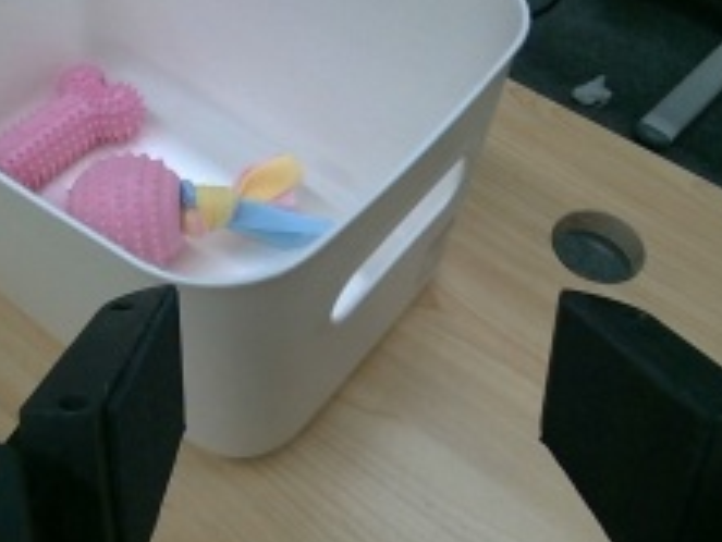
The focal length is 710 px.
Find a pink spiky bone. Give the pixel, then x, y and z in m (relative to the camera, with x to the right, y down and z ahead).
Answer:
[63,122], at (-0.159, -0.079, 0.372)

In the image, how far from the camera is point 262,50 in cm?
36.9

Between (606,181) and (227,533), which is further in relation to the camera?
(606,181)

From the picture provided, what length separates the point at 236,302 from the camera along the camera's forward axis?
18.6 cm

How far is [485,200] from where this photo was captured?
0.405 meters

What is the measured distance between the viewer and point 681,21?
1.667 m

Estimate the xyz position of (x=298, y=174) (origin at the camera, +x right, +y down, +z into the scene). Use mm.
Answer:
(-33, -50, 372)

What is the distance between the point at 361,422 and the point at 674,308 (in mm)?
175

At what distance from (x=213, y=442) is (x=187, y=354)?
74 mm

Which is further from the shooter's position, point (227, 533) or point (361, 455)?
point (361, 455)

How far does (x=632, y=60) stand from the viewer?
1573 millimetres

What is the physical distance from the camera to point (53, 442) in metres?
0.066

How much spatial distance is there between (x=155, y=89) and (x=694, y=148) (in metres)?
1.260

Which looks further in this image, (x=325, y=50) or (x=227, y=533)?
(x=325, y=50)

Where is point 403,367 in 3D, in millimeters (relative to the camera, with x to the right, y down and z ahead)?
(20, 46, 338)

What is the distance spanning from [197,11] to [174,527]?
0.262m

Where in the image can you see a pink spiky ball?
(129,204)

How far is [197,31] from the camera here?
15.28 inches

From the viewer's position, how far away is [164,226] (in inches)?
12.75
